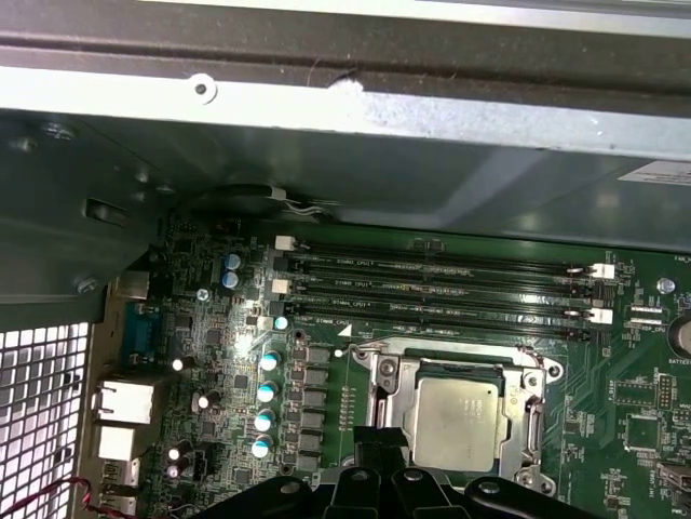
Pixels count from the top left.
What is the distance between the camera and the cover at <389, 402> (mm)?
203 mm.
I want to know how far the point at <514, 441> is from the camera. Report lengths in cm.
20.0 cm.
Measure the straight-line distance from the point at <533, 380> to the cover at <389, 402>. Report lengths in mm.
70 mm.
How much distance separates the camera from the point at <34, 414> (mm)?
151 mm.
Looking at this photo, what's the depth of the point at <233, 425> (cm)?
21.2 cm.
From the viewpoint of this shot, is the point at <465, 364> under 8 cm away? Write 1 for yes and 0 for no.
0
